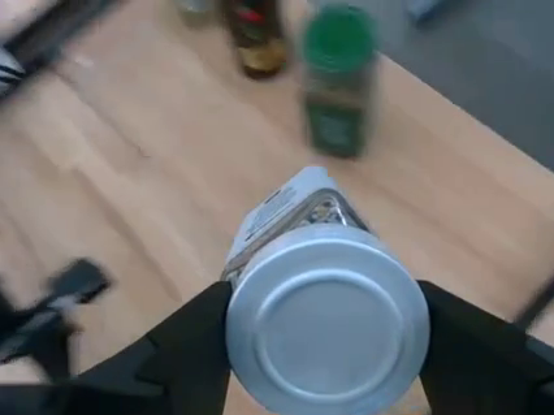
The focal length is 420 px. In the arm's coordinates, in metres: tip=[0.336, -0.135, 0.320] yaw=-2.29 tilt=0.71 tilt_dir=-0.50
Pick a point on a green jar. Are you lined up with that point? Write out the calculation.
Green jar: pixel (337, 78)
Where the gripper would land if lowered vertically: (325, 302)
Offset right in the picture ≈ 0.001 m
Offset up in the picture ≈ 0.140 m
Picture right, in the arm's axes = (cos(yaw), sin(yaw)) = (cos(-2.29), sin(-2.29)) = (-0.659, -0.752)
Picture up, in the arm's axes = (-sin(yaw), cos(yaw)) = (0.752, -0.659)
Move = offset right * picture right + offset up * picture up = 0.001 * (-0.659, -0.752) + 0.140 * (0.752, -0.659) = (0.105, -0.093) m
Goal = tip + move = (0.336, -0.135) + (0.105, -0.093) = (0.441, -0.228) m
Distance to move = sqrt(0.105^2 + (-0.093)^2) = 0.140 m
Lined up (within 0.02 m)? 0.140 >= 0.02, so no
